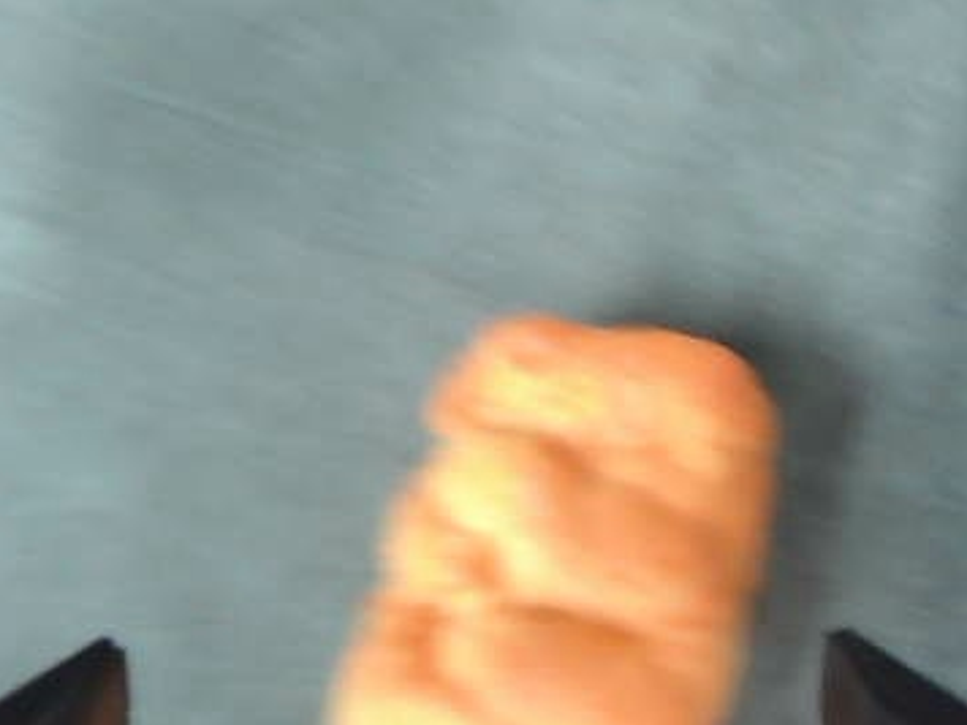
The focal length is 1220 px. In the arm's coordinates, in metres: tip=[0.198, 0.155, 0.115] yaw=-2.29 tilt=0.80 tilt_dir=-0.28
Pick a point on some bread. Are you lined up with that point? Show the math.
Bread: pixel (547, 669)
Spot straight below the gripper: (623, 712)
Offset right in the picture: about -0.010 m
Offset up in the picture: about 0.006 m
Picture right, in the arm's axes = (cos(yaw), sin(yaw)) = (cos(-2.29), sin(-2.29)) = (-0.659, -0.752)
Picture up, in the arm's axes = (-sin(yaw), cos(yaw)) = (0.752, -0.659)
Move = offset right * picture right + offset up * picture up = -0.010 * (-0.659, -0.752) + 0.006 * (0.752, -0.659) = (0.011, 0.004) m
Goal = tip + move = (0.198, 0.155) + (0.011, 0.004) = (0.209, 0.159) m
Length of the move = sqrt(0.011^2 + 0.004^2) = 0.012 m
Lined up (within 0.02 m)? 0.012 < 0.02, so yes
